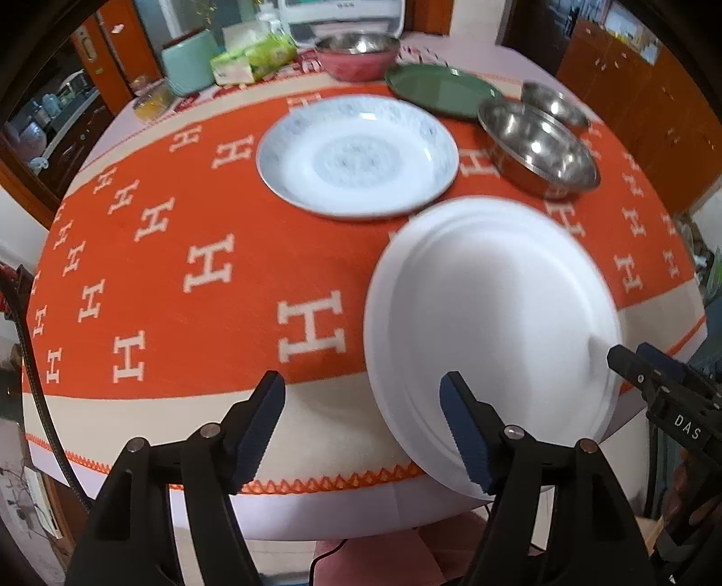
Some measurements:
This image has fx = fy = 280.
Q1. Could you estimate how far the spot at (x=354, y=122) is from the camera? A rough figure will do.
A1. 25 cm

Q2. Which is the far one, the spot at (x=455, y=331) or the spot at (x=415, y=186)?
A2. The spot at (x=415, y=186)

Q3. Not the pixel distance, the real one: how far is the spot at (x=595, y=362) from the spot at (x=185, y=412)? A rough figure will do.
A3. 32 cm

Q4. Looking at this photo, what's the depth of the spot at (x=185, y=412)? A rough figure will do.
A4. 16 cm

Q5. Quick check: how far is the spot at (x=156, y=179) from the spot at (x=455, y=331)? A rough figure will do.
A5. 36 cm

